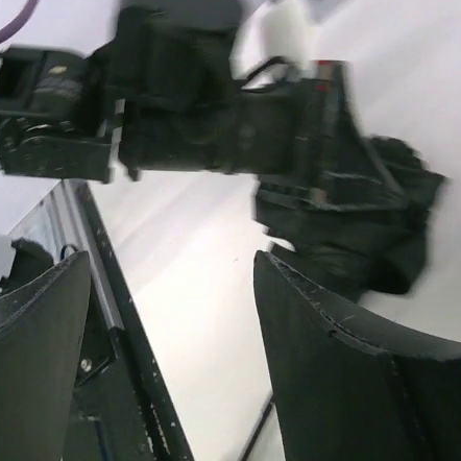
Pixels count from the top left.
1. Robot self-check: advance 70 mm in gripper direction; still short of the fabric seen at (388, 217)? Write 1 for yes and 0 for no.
1
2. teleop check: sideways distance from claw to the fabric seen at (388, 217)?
Right by 15.7 cm.
